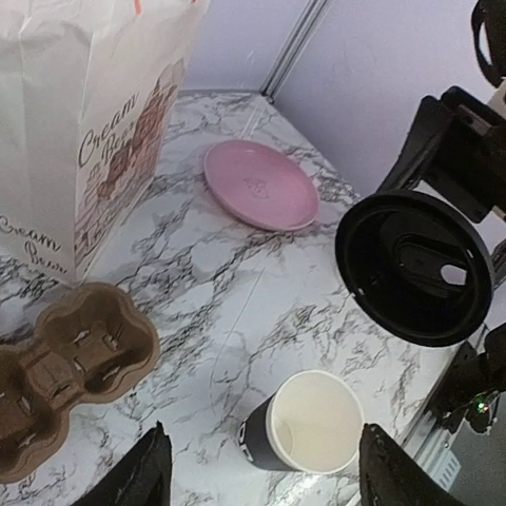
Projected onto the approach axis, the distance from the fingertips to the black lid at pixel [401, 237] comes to 10cm.
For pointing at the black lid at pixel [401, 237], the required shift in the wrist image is up.
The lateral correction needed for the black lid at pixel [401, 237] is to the right.
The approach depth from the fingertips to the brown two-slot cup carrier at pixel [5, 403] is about 11cm.
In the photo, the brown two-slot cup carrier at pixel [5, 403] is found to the left of the gripper.
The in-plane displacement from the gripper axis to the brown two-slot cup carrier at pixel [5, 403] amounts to 23cm left and 13cm down.
